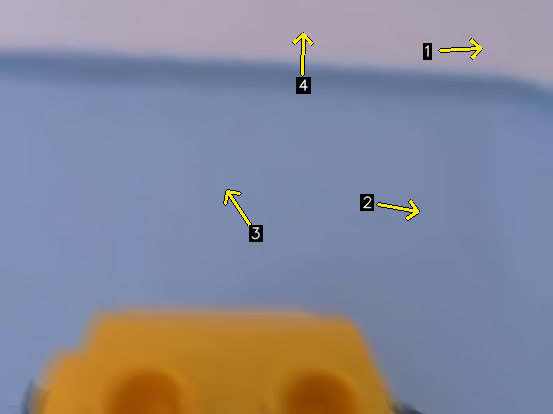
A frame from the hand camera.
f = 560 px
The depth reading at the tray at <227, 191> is 202mm.
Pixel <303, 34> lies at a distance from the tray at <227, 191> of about 84mm.
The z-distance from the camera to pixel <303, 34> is 243mm.
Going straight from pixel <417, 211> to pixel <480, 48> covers 91mm.
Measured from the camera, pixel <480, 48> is 257mm away.
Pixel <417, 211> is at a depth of 212mm.
